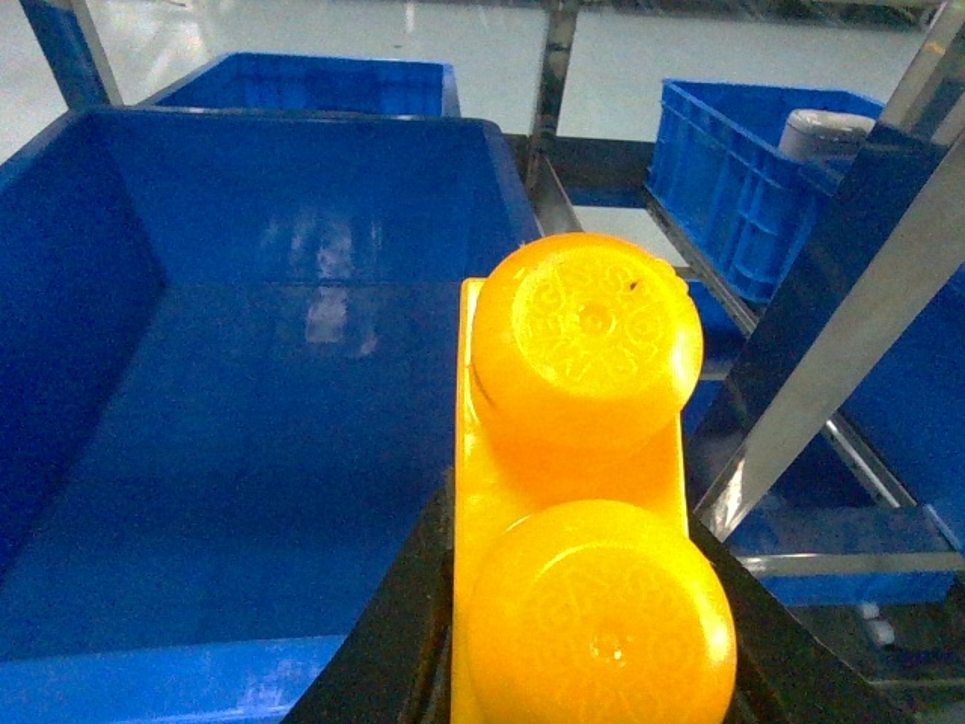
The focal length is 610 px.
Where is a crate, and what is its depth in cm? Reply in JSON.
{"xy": [235, 79], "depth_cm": 86.5}
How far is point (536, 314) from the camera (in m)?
0.065
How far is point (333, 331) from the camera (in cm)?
57.4
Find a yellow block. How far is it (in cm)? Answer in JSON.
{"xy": [591, 614], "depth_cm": 6.1}
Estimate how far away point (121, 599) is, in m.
0.374
